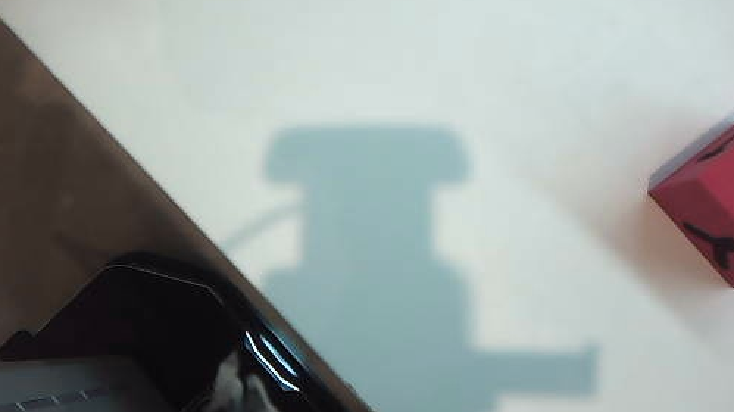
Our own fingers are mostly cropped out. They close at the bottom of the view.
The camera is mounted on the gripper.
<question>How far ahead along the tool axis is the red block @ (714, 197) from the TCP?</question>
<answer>13.3 centimeters</answer>
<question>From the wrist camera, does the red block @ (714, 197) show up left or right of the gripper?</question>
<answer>right</answer>
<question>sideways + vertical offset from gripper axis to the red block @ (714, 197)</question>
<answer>15.0 centimeters right; 6.0 centimeters down</answer>
